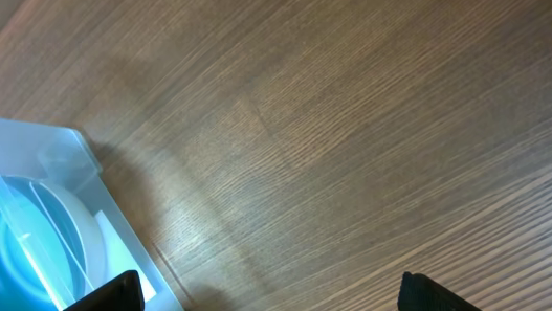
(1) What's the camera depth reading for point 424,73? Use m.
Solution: Roughly 0.299 m
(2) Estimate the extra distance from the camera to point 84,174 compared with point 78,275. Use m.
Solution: Roughly 0.061 m
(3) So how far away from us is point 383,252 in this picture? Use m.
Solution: Roughly 0.318 m
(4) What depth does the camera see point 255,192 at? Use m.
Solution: Roughly 0.355 m
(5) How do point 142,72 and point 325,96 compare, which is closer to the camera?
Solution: Point 325,96
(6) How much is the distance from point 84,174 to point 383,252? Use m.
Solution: Roughly 0.350 m
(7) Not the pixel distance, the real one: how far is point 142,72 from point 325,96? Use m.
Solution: Roughly 0.211 m
